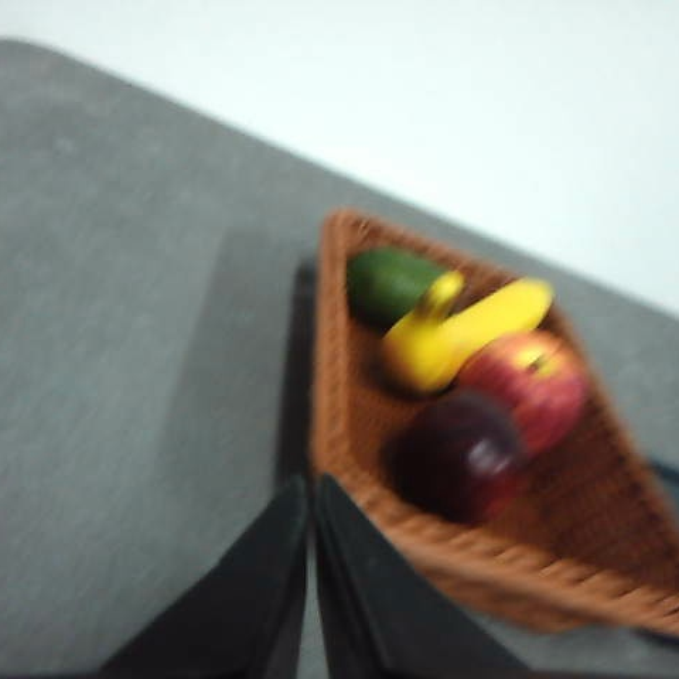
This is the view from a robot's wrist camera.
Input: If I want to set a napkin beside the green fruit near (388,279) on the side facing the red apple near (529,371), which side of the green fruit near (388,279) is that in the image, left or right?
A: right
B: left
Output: A
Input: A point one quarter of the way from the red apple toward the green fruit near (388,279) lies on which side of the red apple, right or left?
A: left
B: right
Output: A
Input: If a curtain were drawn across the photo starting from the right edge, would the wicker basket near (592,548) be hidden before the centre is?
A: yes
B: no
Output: A
